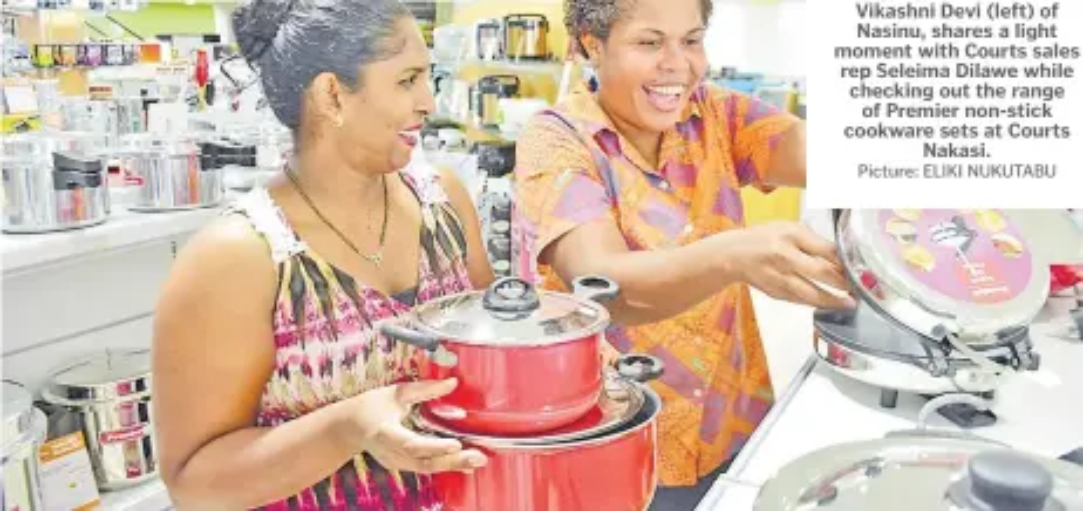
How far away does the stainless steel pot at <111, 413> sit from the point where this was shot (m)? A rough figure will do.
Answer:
Roughly 2.67m.
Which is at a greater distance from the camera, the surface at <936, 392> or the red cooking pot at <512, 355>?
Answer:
The surface at <936, 392>.
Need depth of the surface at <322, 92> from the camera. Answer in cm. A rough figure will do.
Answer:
Roughly 171cm.
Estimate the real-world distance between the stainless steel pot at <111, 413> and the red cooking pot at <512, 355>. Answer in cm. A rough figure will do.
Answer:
Roughly 146cm.
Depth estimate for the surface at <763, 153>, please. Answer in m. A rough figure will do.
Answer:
Roughly 2.12m.
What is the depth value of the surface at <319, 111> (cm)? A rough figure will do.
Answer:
Roughly 172cm.
